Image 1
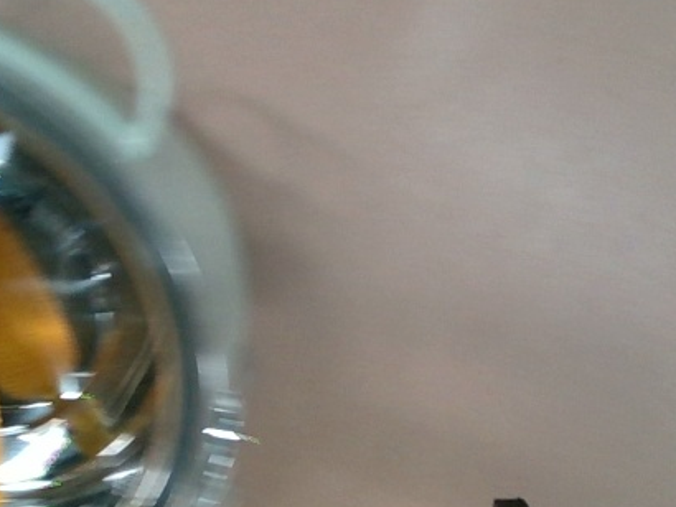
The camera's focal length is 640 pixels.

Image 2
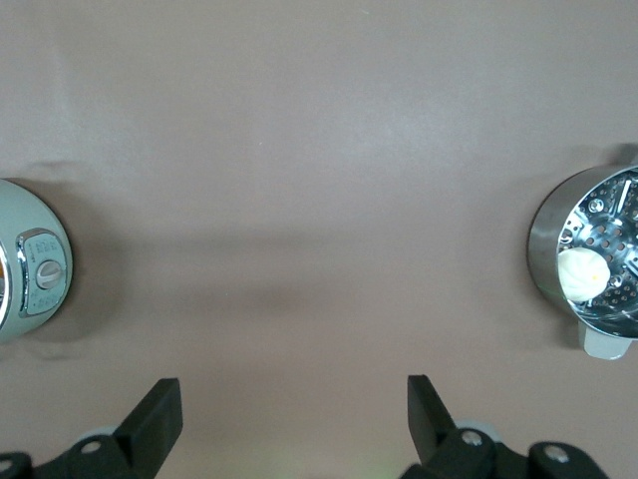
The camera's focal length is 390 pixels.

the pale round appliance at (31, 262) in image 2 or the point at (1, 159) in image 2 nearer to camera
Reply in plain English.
Of the pale round appliance at (31, 262) in image 2 and the point at (1, 159) in image 2, the camera is closer to the pale round appliance at (31, 262) in image 2.
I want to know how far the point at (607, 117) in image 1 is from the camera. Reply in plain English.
Looking through the camera, the point at (607, 117) in image 1 is about 13.5 inches away.
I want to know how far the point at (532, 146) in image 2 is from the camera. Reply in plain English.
Along the camera's viewing axis, the point at (532, 146) in image 2 is 22.0 inches out.
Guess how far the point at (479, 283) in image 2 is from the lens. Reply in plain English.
The range from the camera to the point at (479, 283) in image 2 is 23.4 inches.
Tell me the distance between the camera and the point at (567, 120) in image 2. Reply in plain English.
The estimated depth of the point at (567, 120) in image 2 from the camera is 21.7 inches.
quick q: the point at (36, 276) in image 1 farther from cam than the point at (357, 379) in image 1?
Nope.
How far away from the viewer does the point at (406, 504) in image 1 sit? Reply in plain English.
Measured from the camera, the point at (406, 504) in image 1 is 15.3 inches away.
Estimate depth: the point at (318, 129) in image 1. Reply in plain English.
Along the camera's viewing axis, the point at (318, 129) in image 1 is 13.1 inches out.
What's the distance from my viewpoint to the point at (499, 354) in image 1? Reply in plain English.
The point at (499, 354) in image 1 appears at a camera distance of 14.6 inches.
